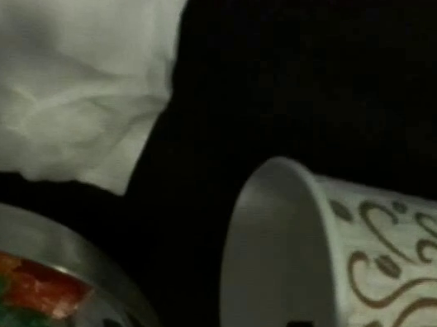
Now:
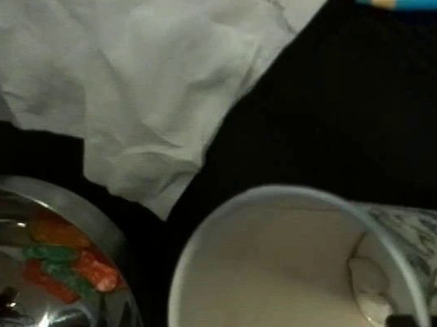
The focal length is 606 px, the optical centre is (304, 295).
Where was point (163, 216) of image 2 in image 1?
[119, 189]
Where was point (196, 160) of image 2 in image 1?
[159, 91]
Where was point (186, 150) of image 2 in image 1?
[139, 80]
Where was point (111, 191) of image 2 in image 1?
[30, 176]
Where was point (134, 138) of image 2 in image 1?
[46, 82]
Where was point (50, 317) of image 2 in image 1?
out of view
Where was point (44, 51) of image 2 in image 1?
out of view
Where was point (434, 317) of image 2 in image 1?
moved
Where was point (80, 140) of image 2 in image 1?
out of view
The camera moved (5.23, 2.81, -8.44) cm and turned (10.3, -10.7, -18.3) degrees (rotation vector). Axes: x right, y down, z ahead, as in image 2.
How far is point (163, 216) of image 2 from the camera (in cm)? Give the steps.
In image 1: (119, 189)
Lens distortion: small
Corrected for the turn = (119, 189) rotated by (-10.3, 10.7, 18.3) degrees = (261, 267)
Shift in x = 261 − 163 = 98 px
Pixels from centre = 261 − 304 = -43 px
Depth = (focal length × move right − pixels from centre × move ahead) ÷ shift = (606 × 5.23 − (-43) × (-8.44)) ÷ 98 = (3169.38 − 362.92) ÷ 98 = 2806.46 ÷ 98 = 28.6 cm
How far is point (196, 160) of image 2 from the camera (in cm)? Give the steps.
In image 1: (159, 91)
Lens distortion: small
Corrected for the turn = (159, 91) rotated by (-10.3, 10.7, 18.3) degrees = (327, 192)
Shift in x = 327 − 196 = 131 px
Pixels from centre = 327 − 304 = 23 px
Depth = (focal length × move right − pixels from centre × move ahead) ÷ shift = (606 × 5.23 − 23 × (-8.44)) ÷ 131 = (3169.38 − (-194.12)) ÷ 131 = 3363.5 ÷ 131 = 25.7 cm
